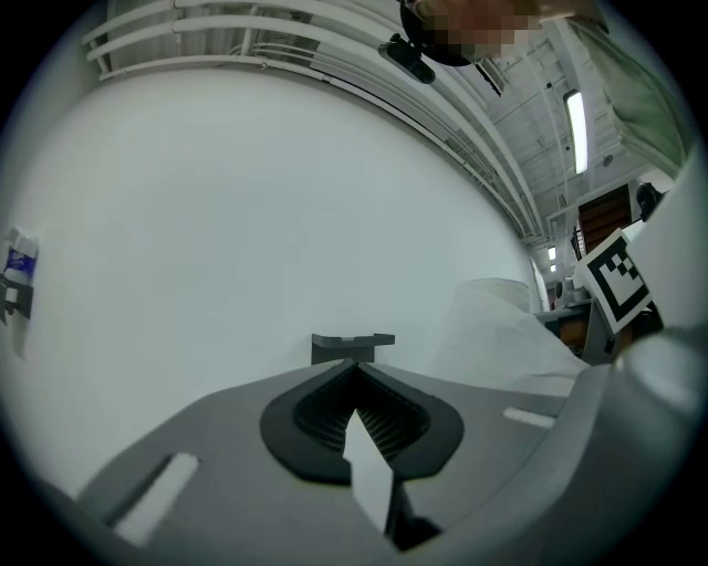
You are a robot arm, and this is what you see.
**Question:** Would you say the surface at 230,316 lies more than 20 inches from where the camera is?
**Answer:** nope

**Question:** Report the depth value at the surface at 428,232. I need it in inches.
**Answer:** about 28.1 inches

**Question:** What's the range from the camera to the surface at 395,356, in inches?
**Answer:** about 18.2 inches

**Question:** Depth-wise, which is further back, the surface at 257,306 or the surface at 388,133?
**Answer:** the surface at 388,133

**Question:** what is distance of the surface at 258,213 to the camera
I need it in inches.
**Answer:** about 15.2 inches

**Question:** Work out how far the surface at 331,181 is from the camera's viewpoint. I need it in inches.
**Answer:** about 21.0 inches

